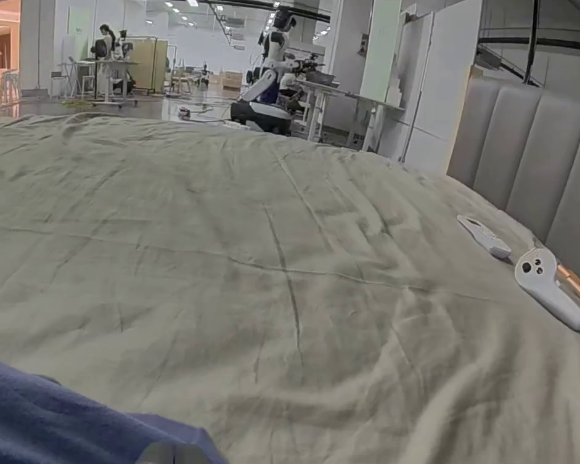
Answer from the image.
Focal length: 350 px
Find the difference in distance from the camera, the surface at <399, 112> versus the surface at <4, 277>. Answer: Roughly 140.9 inches.
Find the difference in distance from the camera, the surface at <24, 105> versus the surface at <337, 323>. Answer: Roughly 166.7 inches.
Find the difference in distance from the camera, the surface at <398, 89> versus the surface at <334, 167>. Answer: Roughly 112.1 inches.
